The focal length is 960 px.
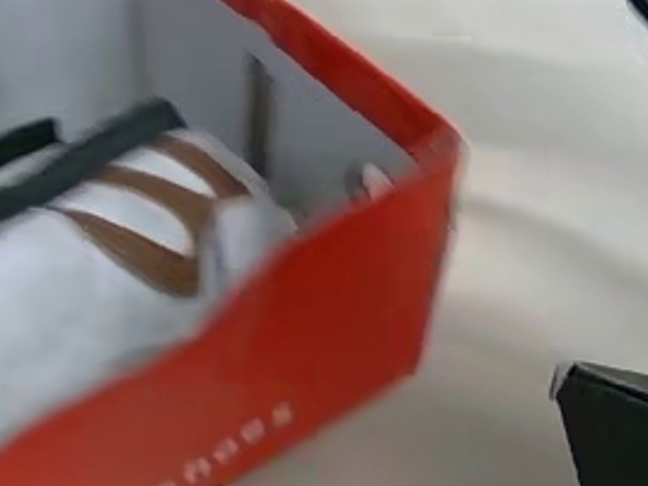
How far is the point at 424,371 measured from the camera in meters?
0.27

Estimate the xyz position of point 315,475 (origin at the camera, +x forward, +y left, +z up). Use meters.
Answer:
(0.239, 0.002, -0.058)

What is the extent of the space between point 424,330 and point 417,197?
54 millimetres

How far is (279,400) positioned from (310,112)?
76mm

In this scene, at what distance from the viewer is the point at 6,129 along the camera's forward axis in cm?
27.1

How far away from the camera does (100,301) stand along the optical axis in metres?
0.21

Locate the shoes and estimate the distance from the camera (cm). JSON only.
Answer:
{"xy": [15, 262], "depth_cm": 20.8}

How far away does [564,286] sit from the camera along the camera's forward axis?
0.30 meters

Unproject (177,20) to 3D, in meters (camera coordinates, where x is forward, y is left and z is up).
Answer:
(0.272, 0.042, 0.062)

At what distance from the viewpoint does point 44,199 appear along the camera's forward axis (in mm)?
220

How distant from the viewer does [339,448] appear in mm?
244

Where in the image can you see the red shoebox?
(187, 392)

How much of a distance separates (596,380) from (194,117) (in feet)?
0.67

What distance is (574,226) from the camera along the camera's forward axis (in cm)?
32.3

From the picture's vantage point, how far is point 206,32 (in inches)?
10.47
